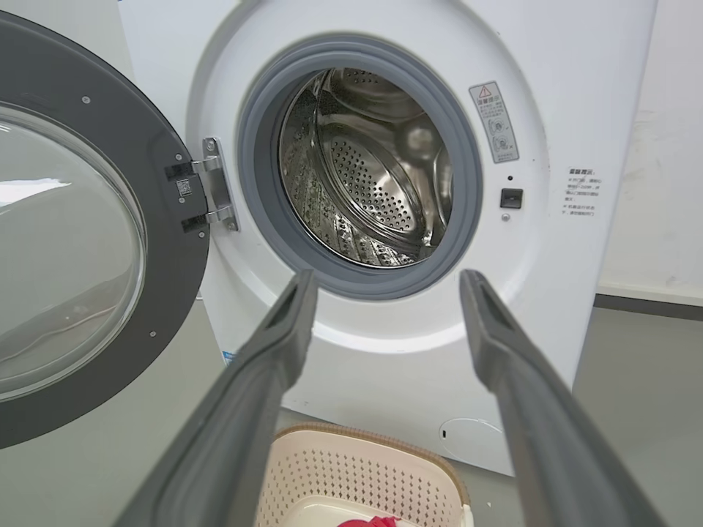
> What's the depth to the spot at (329, 340)?
A. 58.6 centimetres
B. 104.9 centimetres
C. 32.7 centimetres
A. 58.6 centimetres
> Out of the spot at (376, 168) and the spot at (534, 405), which one is the farther away?
A. the spot at (376, 168)
B. the spot at (534, 405)
A. the spot at (376, 168)
> Could you check which is nearer to the camera, the spot at (174, 92) or the spot at (655, 380)?
A. the spot at (174, 92)
B. the spot at (655, 380)
A. the spot at (174, 92)
> Roughly how far is the spot at (655, 380) from the spot at (414, 126) in the actual scene?
A. 49.2 centimetres
B. 75.1 centimetres
B. 75.1 centimetres
> In this picture, how far from the camera is the spot at (318, 393)?
A. 38.4 centimetres
B. 114.0 centimetres
C. 66.2 centimetres
C. 66.2 centimetres
